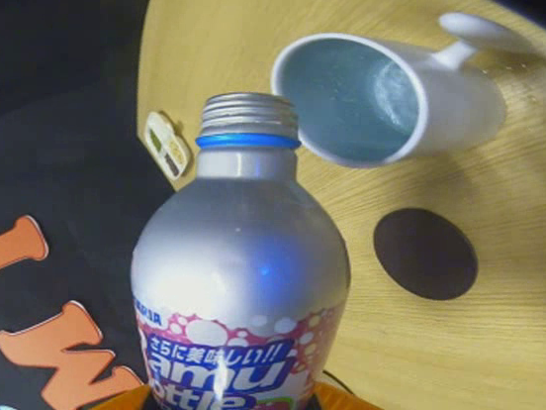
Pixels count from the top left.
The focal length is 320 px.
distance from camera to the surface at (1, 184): 0.60 meters.
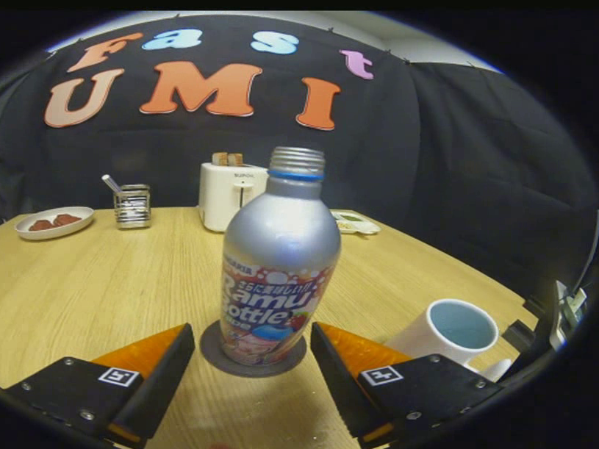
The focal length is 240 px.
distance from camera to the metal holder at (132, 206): 0.39 meters.
